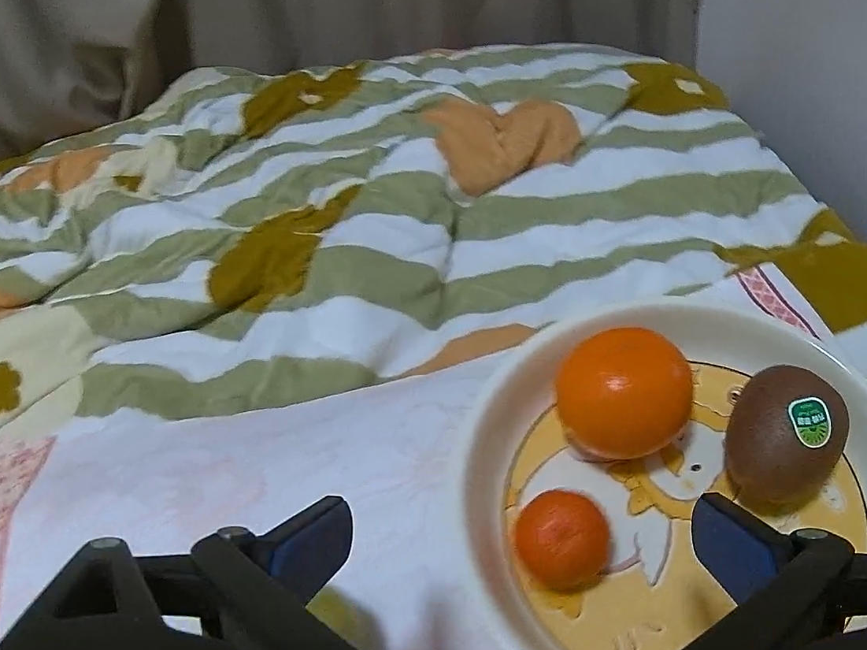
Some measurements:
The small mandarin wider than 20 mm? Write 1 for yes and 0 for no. 1
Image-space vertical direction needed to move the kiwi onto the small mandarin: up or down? Down.
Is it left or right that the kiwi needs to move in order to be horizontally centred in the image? Left.
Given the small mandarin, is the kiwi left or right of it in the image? Right.
